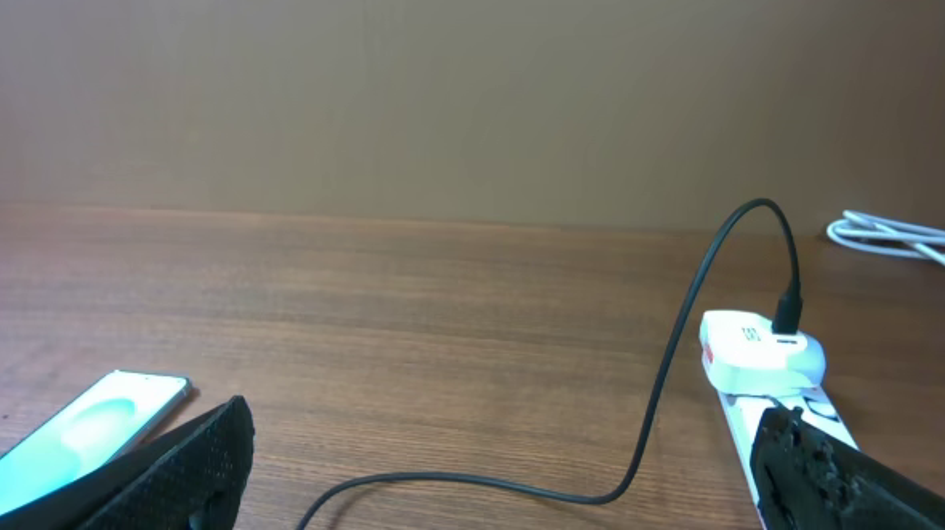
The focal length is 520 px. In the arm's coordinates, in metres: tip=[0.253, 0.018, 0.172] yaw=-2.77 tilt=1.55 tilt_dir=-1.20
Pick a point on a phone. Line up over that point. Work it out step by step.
Phone: pixel (104, 420)
Where the gripper would land: below the image
Offset right in the image: about -0.260 m
Offset up in the image: about 0.181 m
Image right, in the arm's axes = (cos(yaw), sin(yaw)) = (cos(-2.77), sin(-2.77)) = (-0.932, -0.363)
Image up, in the arm's axes = (-sin(yaw), cos(yaw)) = (0.363, -0.932)
Move = offset right * image right + offset up * image up = -0.260 * (-0.932, -0.363) + 0.181 * (0.363, -0.932) = (0.308, -0.074) m
New position = tip + move = (0.253, 0.018) + (0.308, -0.074) = (0.561, -0.056) m
Length of the move = sqrt(0.308^2 + (-0.074)^2) = 0.317 m
Lined up already (within 0.02 m)? 0.317 >= 0.02, so no
